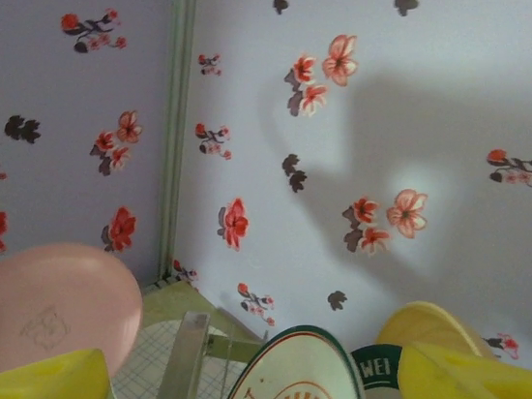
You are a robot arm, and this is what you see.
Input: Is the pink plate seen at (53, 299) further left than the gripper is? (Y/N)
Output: Y.
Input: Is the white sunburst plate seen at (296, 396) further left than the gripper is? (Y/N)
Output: N.
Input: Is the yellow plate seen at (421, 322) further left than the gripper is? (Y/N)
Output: N.
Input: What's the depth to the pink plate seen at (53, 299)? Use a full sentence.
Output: The pink plate seen at (53, 299) sits 42.4 centimeters from the camera.
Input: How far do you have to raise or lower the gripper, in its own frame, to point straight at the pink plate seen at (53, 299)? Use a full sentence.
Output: For the arm to point straight at the pink plate seen at (53, 299), its up/down shift in the end effector's frame is 19.2 centimeters down.
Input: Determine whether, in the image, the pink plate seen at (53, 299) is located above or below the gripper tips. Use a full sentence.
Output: In the image, the pink plate seen at (53, 299) is above the gripper tips.
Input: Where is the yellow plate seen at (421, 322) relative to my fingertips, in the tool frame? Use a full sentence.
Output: Measured from the fingertips in the gripper frame, the yellow plate seen at (421, 322) lies 11.4 centimeters right, 9.5 centimeters down and 12.6 centimeters forward.
